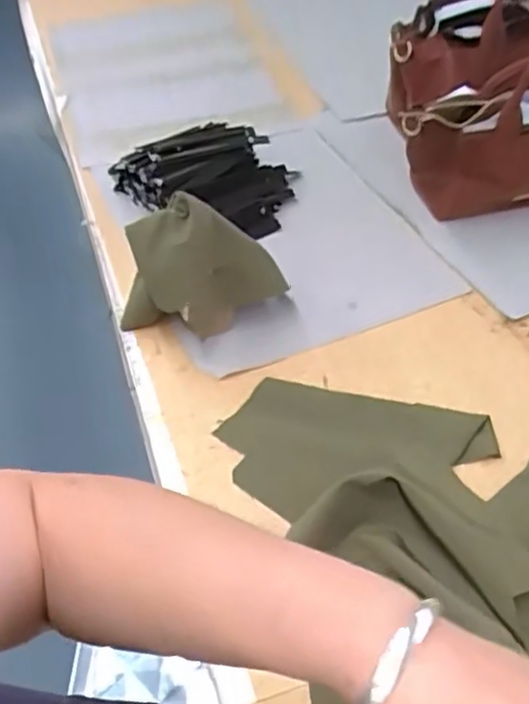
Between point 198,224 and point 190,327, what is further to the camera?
point 190,327

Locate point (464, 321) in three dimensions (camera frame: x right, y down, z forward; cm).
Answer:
(24.5, -3.7, 81.6)

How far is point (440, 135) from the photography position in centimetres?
85.2

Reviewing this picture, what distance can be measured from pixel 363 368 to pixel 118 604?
1.773 feet

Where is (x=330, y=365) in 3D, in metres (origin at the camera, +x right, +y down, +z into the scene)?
(0.078, 0.017, 0.792)

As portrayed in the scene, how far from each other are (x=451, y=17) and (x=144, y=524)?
84.4cm

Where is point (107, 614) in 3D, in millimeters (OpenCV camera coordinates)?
(-68, 115, 289)

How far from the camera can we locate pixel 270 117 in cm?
109.2

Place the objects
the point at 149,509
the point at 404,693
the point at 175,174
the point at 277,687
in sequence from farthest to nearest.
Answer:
the point at 175,174 → the point at 277,687 → the point at 149,509 → the point at 404,693

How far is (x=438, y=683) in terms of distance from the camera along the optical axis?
8.41 inches

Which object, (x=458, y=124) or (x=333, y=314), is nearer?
(x=458, y=124)

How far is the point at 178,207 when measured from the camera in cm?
71.4

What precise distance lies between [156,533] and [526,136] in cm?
73.6

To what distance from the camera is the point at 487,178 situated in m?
0.88

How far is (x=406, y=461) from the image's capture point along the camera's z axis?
0.68 meters

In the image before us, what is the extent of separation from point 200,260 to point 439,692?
1.870 feet

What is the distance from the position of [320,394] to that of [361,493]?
0.15 metres

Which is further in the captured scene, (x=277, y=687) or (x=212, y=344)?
(x=212, y=344)

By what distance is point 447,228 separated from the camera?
3.250ft

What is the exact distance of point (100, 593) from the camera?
0.29 m

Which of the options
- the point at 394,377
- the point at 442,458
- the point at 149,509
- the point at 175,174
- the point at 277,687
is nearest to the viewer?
the point at 149,509

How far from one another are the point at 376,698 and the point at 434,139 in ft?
2.52

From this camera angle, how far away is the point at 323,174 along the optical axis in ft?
3.38
